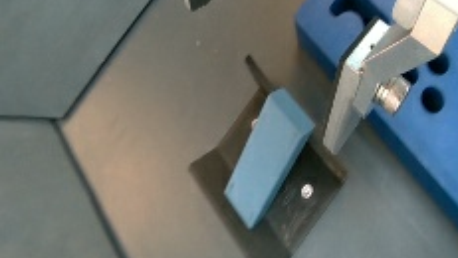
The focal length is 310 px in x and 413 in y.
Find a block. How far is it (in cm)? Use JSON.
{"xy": [280, 131], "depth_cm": 26.2}
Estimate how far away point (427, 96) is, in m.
0.282
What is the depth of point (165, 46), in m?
0.399
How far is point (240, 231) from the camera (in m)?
0.302
